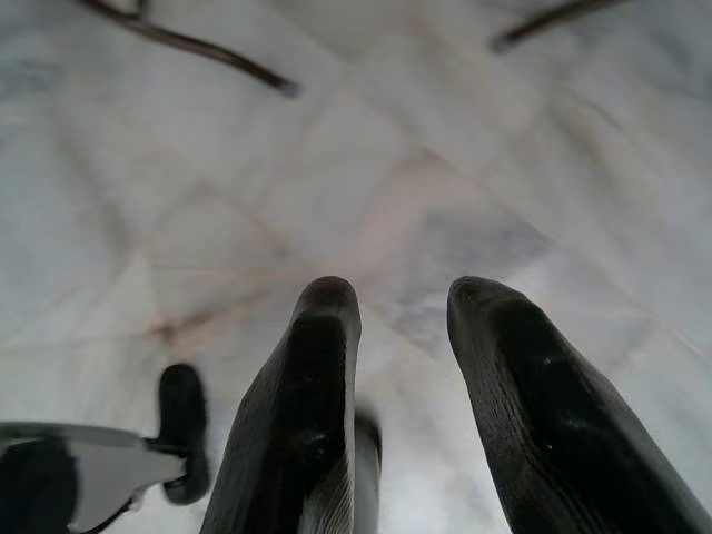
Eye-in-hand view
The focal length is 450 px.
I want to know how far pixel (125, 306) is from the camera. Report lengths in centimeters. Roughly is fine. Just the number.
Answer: 70
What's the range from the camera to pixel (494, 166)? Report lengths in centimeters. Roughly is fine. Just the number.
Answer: 69
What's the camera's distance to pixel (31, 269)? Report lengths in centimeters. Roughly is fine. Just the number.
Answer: 76
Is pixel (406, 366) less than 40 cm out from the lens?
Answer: No.
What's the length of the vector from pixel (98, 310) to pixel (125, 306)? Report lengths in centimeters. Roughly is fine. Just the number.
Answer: 5
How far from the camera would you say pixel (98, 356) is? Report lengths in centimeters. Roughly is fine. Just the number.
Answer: 68
